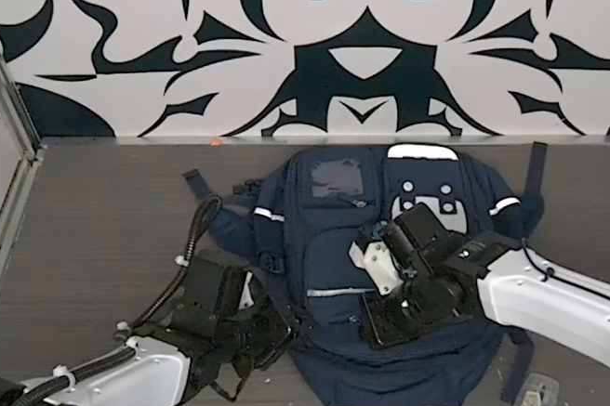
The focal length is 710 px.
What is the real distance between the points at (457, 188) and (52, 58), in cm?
68.6
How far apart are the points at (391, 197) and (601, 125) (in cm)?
47.7
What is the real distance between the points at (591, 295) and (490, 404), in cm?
39.0
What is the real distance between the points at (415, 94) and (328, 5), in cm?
23.2
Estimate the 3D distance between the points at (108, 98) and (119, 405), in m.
0.775
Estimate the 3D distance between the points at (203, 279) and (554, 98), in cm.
78.0
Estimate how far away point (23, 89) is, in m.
1.200
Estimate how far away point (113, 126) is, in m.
1.270
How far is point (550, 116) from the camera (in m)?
1.267
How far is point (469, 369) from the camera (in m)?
0.909
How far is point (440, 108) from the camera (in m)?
1.252
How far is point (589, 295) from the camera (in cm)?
58.6
